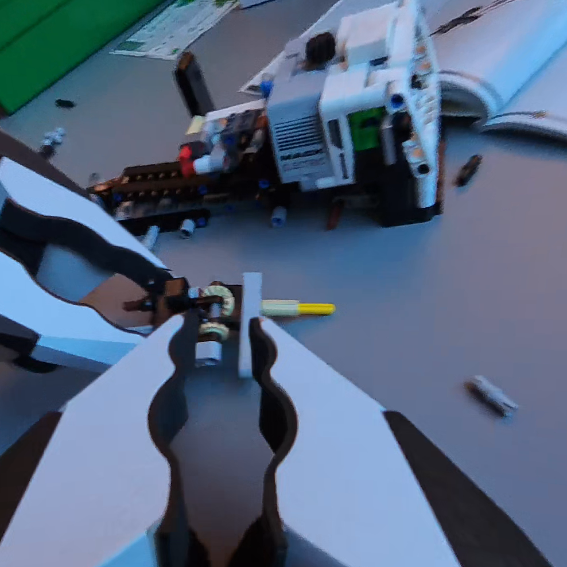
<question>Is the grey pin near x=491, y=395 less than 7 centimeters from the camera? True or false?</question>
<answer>False.</answer>
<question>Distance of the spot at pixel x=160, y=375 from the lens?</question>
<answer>Roughly 10.0 centimeters.</answer>
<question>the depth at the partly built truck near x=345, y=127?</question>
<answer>Looks like 20.6 centimeters.</answer>
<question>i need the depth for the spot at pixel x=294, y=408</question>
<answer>Roughly 9.3 centimeters from the viewpoint.</answer>
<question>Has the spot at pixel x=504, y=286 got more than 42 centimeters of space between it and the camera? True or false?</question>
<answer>False.</answer>
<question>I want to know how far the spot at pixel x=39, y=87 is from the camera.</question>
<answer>Looks like 51.6 centimeters.</answer>
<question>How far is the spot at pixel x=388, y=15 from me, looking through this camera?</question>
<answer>Estimated at 21.5 centimeters.</answer>
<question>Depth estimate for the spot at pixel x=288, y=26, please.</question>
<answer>Maybe 42.1 centimeters.</answer>
